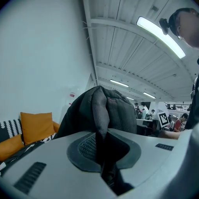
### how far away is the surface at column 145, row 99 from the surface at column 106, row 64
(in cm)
386.1cm

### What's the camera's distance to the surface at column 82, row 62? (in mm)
1666mm

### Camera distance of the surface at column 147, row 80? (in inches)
96.1in

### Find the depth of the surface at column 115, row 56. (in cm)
187.7cm

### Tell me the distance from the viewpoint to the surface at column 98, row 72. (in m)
3.654m

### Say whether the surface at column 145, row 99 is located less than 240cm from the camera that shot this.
no

